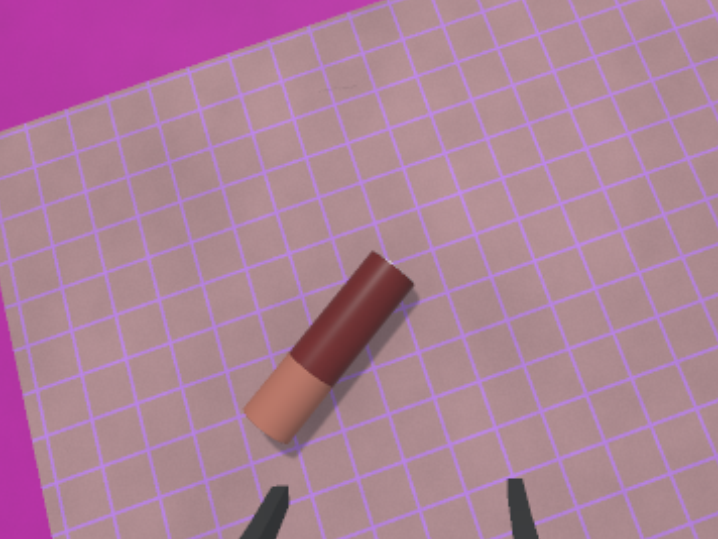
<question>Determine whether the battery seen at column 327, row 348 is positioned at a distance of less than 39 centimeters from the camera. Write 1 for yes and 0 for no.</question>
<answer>1</answer>
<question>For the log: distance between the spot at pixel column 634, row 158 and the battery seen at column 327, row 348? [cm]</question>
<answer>12 centimeters</answer>
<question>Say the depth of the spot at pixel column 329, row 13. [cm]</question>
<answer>26 centimeters</answer>
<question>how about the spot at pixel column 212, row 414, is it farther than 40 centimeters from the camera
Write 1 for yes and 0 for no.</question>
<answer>0</answer>
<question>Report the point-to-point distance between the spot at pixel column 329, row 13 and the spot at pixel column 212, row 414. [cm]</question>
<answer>15 centimeters</answer>
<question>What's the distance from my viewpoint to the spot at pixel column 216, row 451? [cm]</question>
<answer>24 centimeters</answer>
